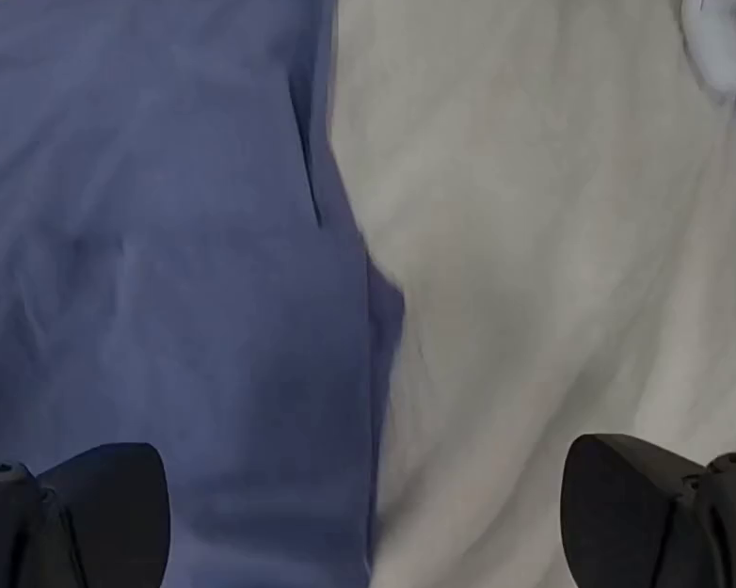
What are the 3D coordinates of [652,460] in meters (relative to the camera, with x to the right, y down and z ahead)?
(0.043, 0.027, 0.073)

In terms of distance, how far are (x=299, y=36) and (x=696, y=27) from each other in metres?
0.270

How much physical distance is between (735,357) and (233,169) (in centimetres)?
25.7

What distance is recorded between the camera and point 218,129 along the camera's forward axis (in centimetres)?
27.1

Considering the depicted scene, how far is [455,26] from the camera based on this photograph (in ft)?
1.020

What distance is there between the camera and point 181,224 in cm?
24.8

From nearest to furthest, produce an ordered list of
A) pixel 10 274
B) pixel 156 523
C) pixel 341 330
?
pixel 156 523 → pixel 341 330 → pixel 10 274

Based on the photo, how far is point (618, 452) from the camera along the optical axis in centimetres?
7.8

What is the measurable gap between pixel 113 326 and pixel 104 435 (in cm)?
4.9

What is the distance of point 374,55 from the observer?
1.001 feet

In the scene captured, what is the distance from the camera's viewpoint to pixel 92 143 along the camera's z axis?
0.277 meters

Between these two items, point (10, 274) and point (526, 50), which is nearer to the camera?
point (10, 274)

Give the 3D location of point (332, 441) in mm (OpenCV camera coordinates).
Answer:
(-13, 57, 201)

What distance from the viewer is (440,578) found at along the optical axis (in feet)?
0.606

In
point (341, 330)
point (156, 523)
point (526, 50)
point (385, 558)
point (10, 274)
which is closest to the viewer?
point (156, 523)

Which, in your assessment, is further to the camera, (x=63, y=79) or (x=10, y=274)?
(x=63, y=79)

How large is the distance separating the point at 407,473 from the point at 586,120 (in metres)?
0.208

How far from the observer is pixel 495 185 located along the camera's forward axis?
0.257 metres

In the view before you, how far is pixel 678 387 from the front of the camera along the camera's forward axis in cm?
20.4

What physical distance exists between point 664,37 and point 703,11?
0.034m

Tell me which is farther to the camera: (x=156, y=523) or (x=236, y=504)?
(x=236, y=504)

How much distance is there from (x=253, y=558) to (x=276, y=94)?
0.228m

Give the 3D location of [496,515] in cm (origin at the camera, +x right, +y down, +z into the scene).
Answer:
(4.8, 8.6, 19.2)
